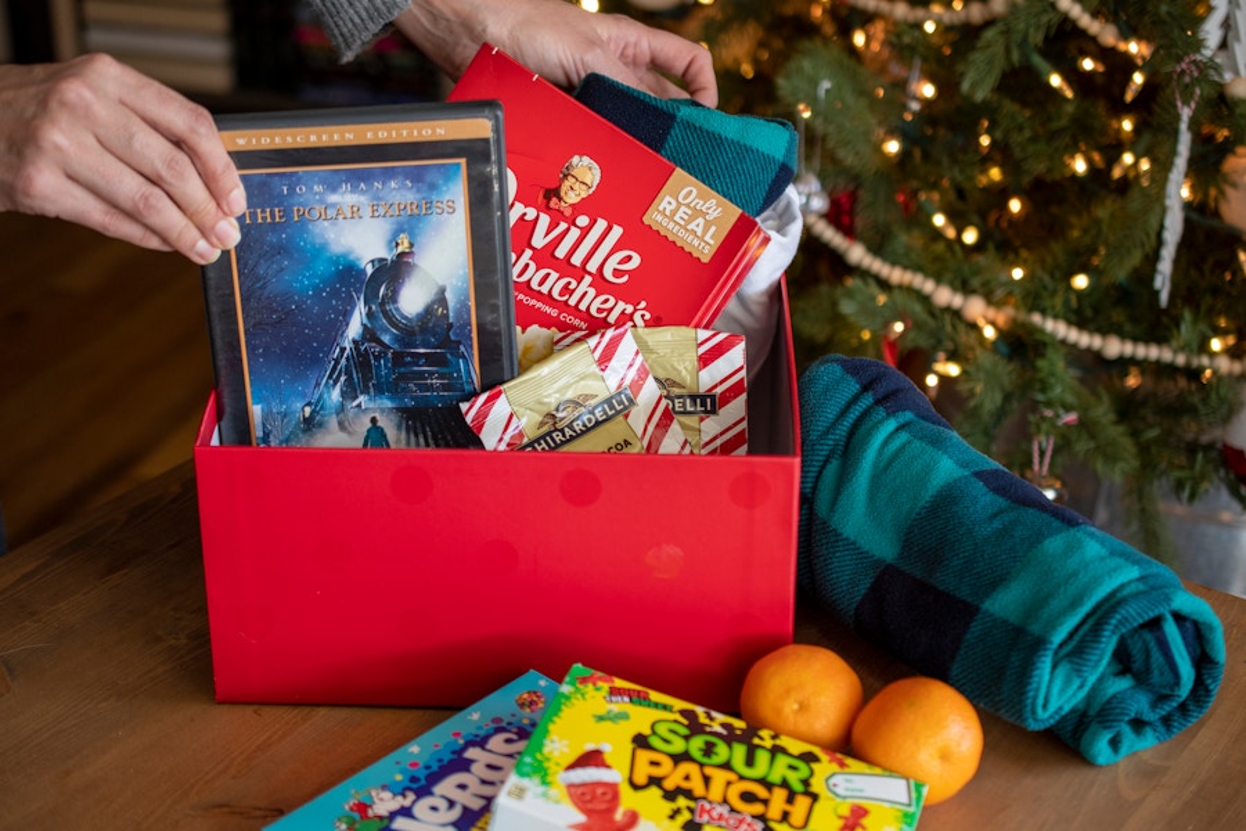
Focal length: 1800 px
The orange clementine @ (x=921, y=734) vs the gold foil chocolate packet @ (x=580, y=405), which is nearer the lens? The orange clementine, by the look of it.
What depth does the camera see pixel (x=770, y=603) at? About 30.9 inches from the camera.
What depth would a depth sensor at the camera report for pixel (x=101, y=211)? It's about 31.2 inches away.
